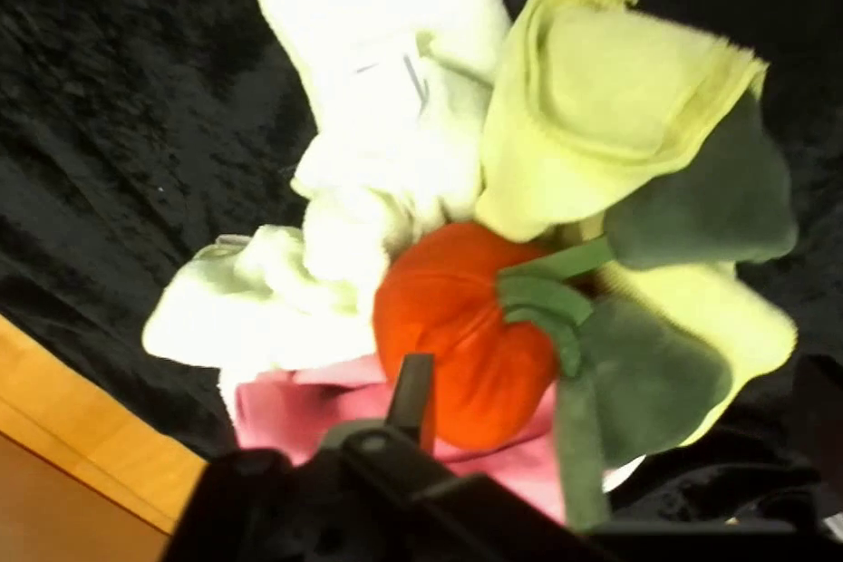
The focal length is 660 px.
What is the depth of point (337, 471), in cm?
11.2
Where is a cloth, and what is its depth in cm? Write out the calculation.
Pixel: (622, 83)
Edges: (531, 239), (658, 19)
Apparent size = √((658 - 531)² + (239 - 19)²) = 254 px
Physical size ≈ 8.4 cm
Distance from the camera = focal length · physical size / apparent size = 660 · 8.4 / 254 = 21.8 cm
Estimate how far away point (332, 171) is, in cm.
26.7
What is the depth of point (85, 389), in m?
0.433
